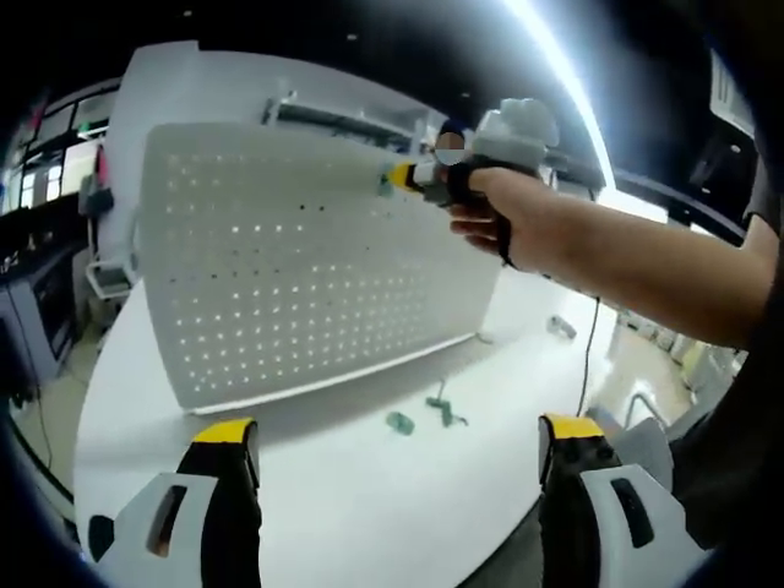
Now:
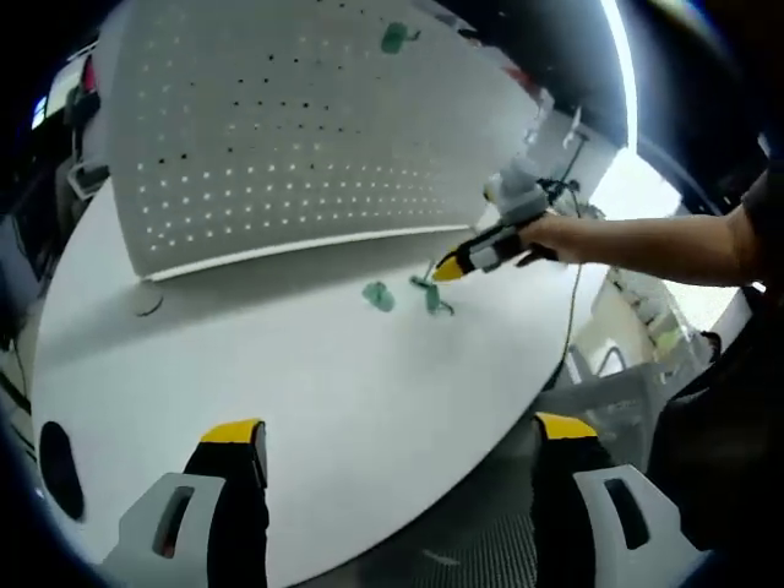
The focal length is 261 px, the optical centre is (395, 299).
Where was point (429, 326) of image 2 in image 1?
[446, 439]
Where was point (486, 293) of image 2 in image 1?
[498, 398]
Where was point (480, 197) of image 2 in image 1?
[483, 303]
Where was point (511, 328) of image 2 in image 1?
[523, 424]
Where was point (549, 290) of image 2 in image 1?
[559, 376]
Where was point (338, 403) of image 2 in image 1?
[370, 510]
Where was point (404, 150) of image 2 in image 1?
[408, 279]
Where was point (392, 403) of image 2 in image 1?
[418, 507]
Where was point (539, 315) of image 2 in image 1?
[550, 403]
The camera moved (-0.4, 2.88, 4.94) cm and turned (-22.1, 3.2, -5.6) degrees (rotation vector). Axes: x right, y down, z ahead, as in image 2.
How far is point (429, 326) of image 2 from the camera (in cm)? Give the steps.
Match in image 1: (446, 439)
Lens distortion: too large to triangulate
Depth by eye ≈ 34.0 cm
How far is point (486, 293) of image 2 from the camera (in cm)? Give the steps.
Match in image 1: (498, 398)
Lens distortion: too large to triangulate
Depth by eye ≈ 44.5 cm
